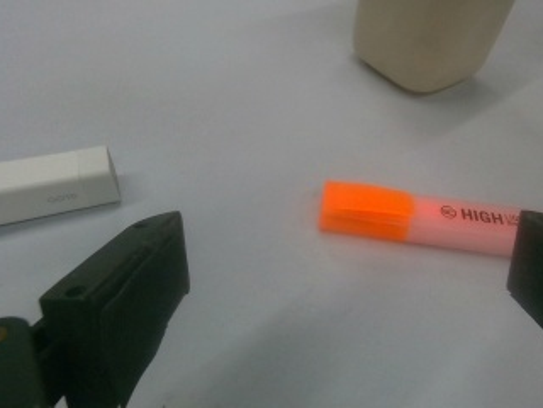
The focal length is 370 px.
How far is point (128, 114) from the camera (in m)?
0.211
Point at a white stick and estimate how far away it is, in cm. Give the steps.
Pixel: (33, 187)
Edge pixels: (27, 159), (37, 216)
Size in pixels = sqrt((37 - 27)^2 + (216 - 159)^2) = 58 px
Physical size: about 2.4 cm
Depth = focal length * physical size / size in pixels = 370 * 2.4 / 58 = 15.3 cm
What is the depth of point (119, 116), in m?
0.210
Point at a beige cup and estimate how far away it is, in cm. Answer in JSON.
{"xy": [428, 39], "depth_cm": 22.0}
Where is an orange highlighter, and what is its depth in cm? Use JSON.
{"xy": [416, 220], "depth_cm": 16.3}
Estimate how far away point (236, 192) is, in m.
0.180
